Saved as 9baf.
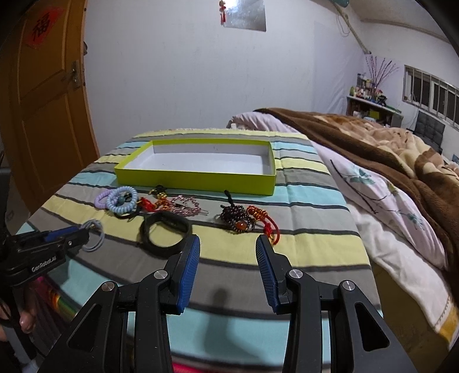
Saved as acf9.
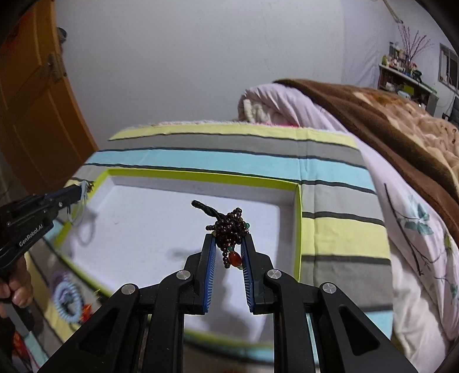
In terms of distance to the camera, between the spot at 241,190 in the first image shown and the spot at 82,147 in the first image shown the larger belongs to the spot at 82,147 in the first image shown.
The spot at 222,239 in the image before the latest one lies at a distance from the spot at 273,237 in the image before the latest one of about 2.3 inches.
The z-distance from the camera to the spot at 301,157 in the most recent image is 10.1 inches.
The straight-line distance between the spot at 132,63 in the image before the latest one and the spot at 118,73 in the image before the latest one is 5.2 inches.
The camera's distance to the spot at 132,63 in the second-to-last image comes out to 38.3 inches.
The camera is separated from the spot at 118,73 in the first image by 38.2 inches.
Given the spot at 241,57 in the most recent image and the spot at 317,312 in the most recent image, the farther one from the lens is the spot at 241,57 in the most recent image.
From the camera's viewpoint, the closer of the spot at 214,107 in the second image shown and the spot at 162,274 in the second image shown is the spot at 162,274 in the second image shown.
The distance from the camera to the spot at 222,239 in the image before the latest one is 7.7 inches.
